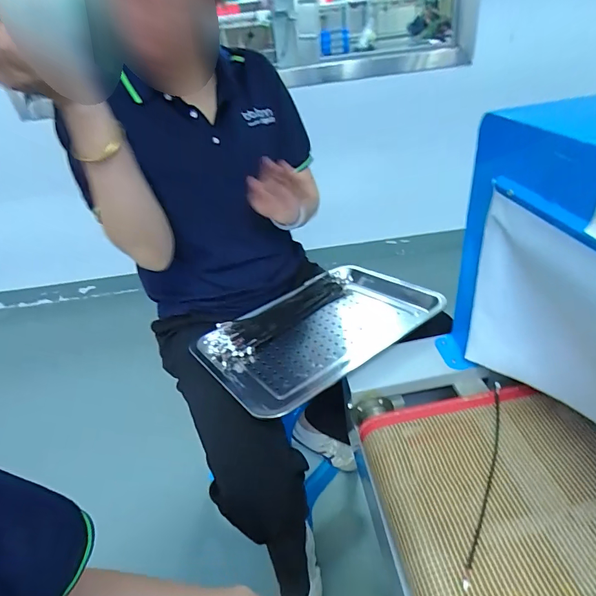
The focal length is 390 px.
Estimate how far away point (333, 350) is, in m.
0.669
